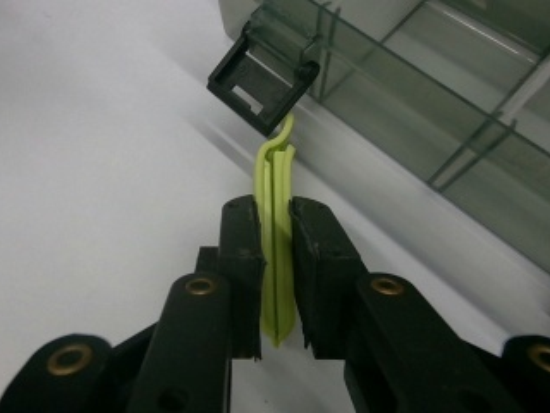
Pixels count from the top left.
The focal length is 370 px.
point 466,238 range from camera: 11.8 centimeters
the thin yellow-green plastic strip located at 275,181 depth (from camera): 8.9 centimeters
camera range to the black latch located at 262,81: 10.7 centimeters
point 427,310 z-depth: 6.4 centimeters
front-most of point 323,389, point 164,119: point 323,389
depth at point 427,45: 13.9 centimeters
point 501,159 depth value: 9.0 centimeters
